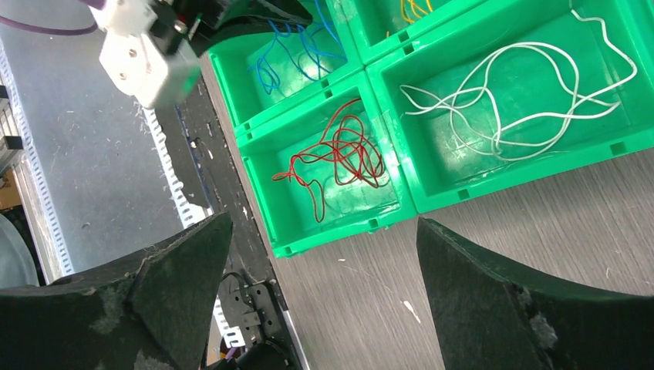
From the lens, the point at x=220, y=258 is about 14 cm away.
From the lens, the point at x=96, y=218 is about 58 cm away.
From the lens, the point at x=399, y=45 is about 24 cm away.
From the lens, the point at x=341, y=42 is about 26 cm away.
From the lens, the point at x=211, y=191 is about 45 cm away.
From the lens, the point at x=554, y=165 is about 21 cm away.
